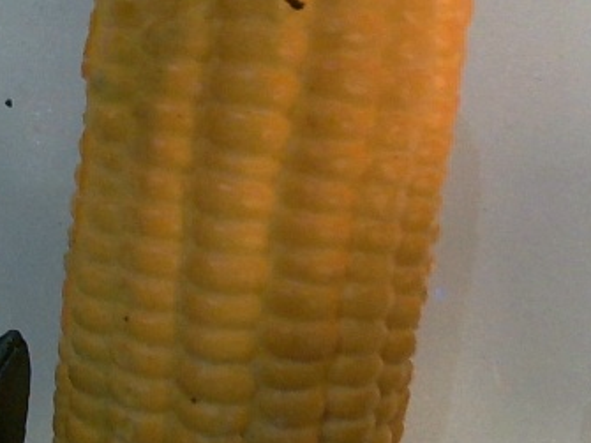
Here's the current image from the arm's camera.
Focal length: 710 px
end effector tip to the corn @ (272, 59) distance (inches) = 1.8
